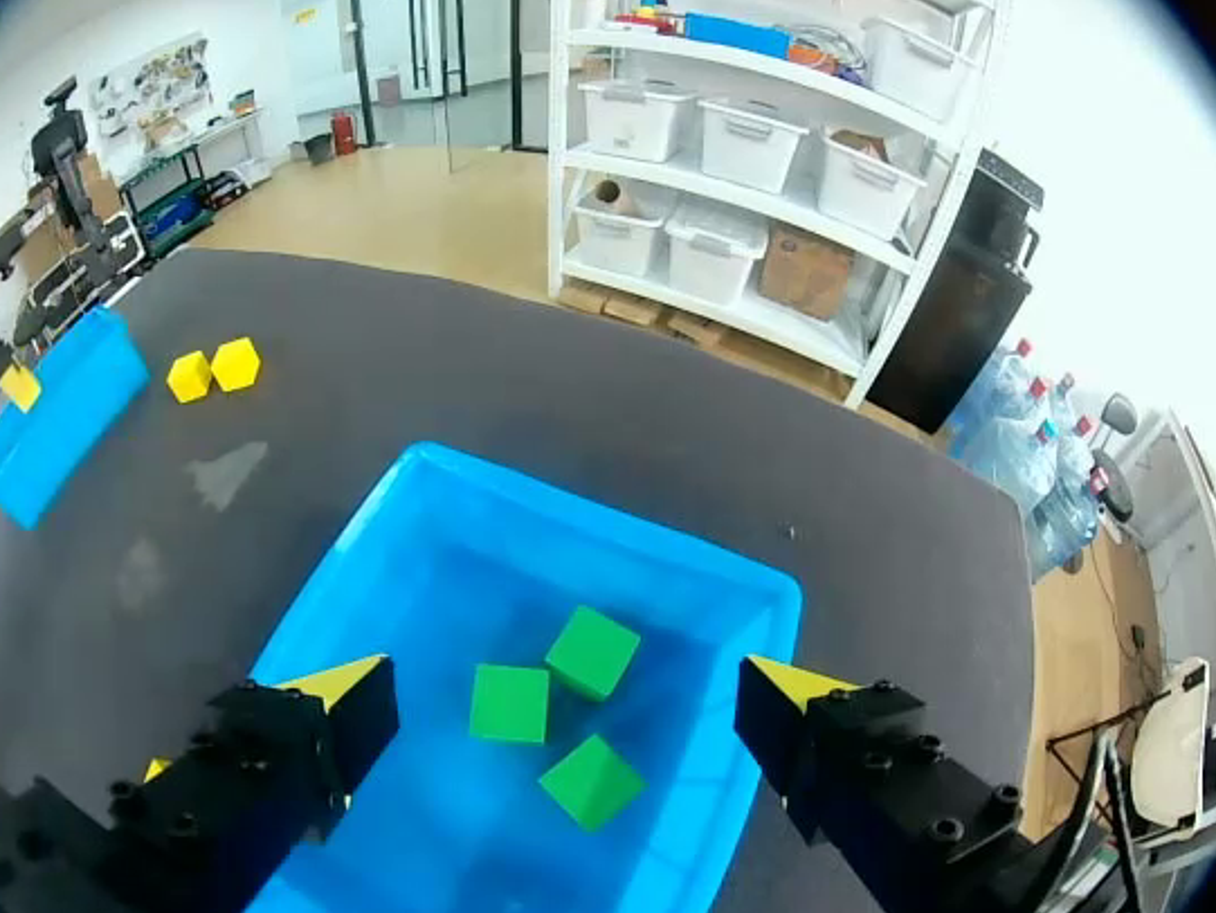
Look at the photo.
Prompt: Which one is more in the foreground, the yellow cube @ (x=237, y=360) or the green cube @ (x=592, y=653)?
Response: The green cube.

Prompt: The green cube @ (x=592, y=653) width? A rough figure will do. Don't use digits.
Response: Three centimetres.

